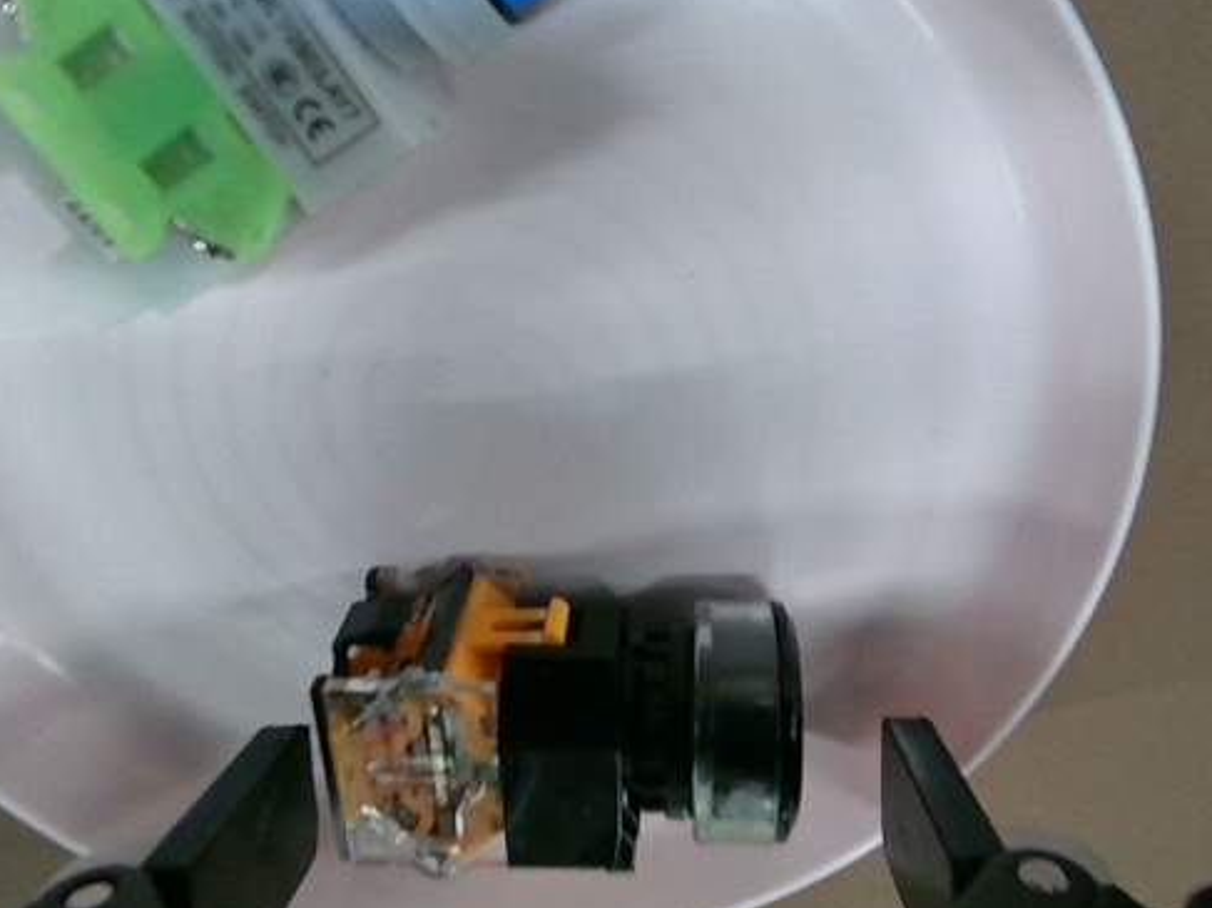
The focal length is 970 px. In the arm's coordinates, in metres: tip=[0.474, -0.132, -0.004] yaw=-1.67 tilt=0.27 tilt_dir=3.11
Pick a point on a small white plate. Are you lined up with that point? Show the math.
Small white plate: pixel (762, 282)
Spot straight below the gripper: (596, 737)
Error right in the picture ≈ 0.025 m
Error up in the picture ≈ 0.079 m
Picture right, in the arm's axes = (cos(yaw), sin(yaw)) = (cos(-1.67), sin(-1.67)) = (-0.099, -0.995)
Picture up, in the arm's axes = (-sin(yaw), cos(yaw)) = (0.995, -0.099)
Move = error right · picture right + error up · picture up = 0.025 · (-0.099, -0.995) + 0.079 · (0.995, -0.099) = (0.076, -0.033) m
Target = tip + move = (0.474, -0.132) + (0.076, -0.033) = (0.550, -0.165) m
Distance to move = √(0.076² + (-0.033)²) = 0.083 m
Lined up (within 0.02 m)? 0.083 ≥ 0.02, so no
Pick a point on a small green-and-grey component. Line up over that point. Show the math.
Small green-and-grey component: pixel (103, 90)
Spot straight below the gripper: (596, 737)
Error right in the picture ≈ -0.046 m
Error up in the picture ≈ 0.108 m
Picture right, in the arm's axes = (cos(yaw), sin(yaw)) = (cos(-1.67), sin(-1.67)) = (-0.099, -0.995)
Picture up, in the arm's axes = (-sin(yaw), cos(yaw)) = (0.995, -0.099)
Move = error right · picture right + error up · picture up = -0.046 · (-0.099, -0.995) + 0.108 · (0.995, -0.099) = (0.112, 0.035) m
Target = tip + move = (0.474, -0.132) + (0.112, 0.035) = (0.586, -0.097) m
Distance to move = √(0.112² + 0.035²) = 0.117 m
Lined up already (within 0.02 m)? 0.117 ≥ 0.02, so no
